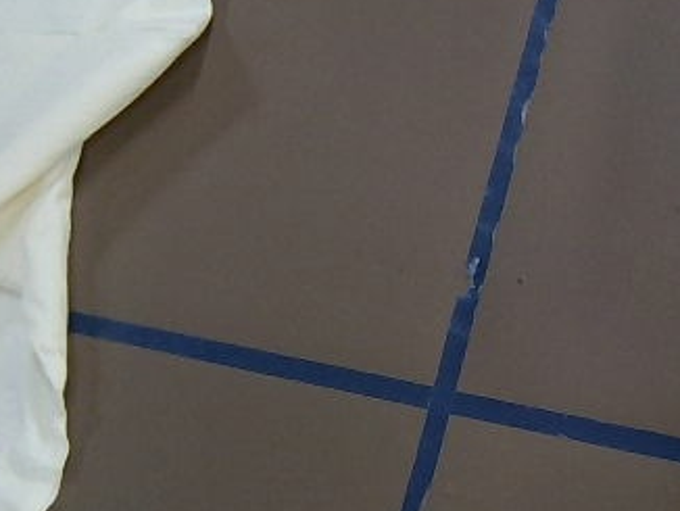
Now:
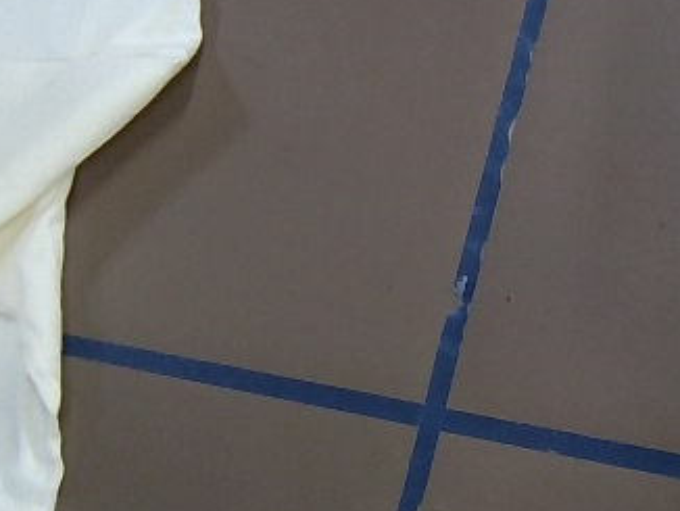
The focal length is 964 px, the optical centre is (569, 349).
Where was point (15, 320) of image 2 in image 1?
[21, 296]
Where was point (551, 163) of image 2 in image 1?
[565, 144]
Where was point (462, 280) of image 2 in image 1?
[473, 262]
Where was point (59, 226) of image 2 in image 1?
[66, 202]
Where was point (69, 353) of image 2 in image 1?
[77, 330]
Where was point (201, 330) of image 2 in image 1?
[208, 309]
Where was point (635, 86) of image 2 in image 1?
[651, 67]
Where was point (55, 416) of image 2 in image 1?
[60, 393]
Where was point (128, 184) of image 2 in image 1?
[135, 160]
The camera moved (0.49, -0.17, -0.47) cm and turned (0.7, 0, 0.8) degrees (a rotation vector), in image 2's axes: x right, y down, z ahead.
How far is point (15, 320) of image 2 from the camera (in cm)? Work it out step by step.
Match in image 1: (21, 296)
Lens distortion: small
Corrected for the turn = (21, 296) rotated by (-0.7, 0, -0.8) degrees = (21, 315)
Parallax in x = 21 - 15 = 6 px, too small to triangulate
Estimated depth: about 44.8 cm
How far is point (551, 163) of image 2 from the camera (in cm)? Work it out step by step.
Match in image 1: (565, 144)
Lens distortion: small
Corrected for the turn = (565, 144) rotated by (-0.7, 0, -0.8) degrees = (562, 156)
Parallax in x = 562 - 551 = 11 px
Pixels from centre = 562 - 569 = -7 px
Depth = (focal length * move right - pixels from centre * move ahead) / parallax = (964 * 0.49 - (-7) * (-0.47)) / 11 = (472.36 - 3.29) / 11 = 469.07 / 11 = 42.6 cm
